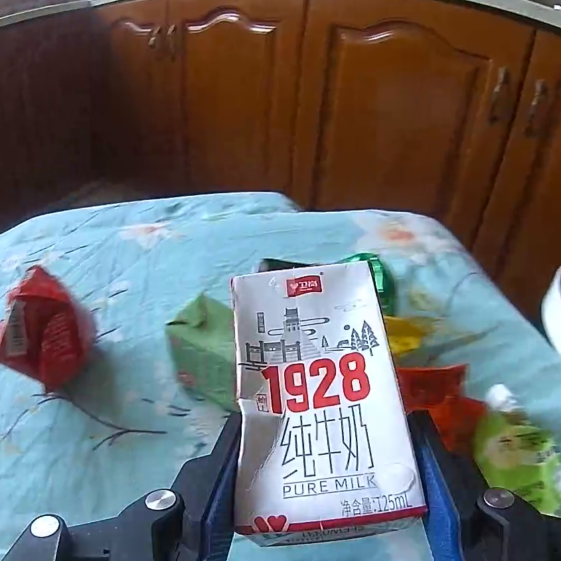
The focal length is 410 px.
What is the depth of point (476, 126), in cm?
65.3
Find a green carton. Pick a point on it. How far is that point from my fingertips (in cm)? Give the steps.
Where the fingertips would meet: pixel (330, 424), depth: about 13.1 cm
Green carton: pixel (200, 334), depth: about 19.4 cm
Forward = object depth - fingertip depth = 19.4 - 13.1 = 6.3 cm
Right of the fingertips: about -6.4 cm
Down from the fingertips: about -2.6 cm
Total distance = sqrt(forward^2 + right^2 + down^2) = sqrt(6.3^2 + (-6.4)^2 + (-2.6)^2) = 9.3 cm
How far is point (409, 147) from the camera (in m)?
0.74
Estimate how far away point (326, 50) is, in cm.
70.0
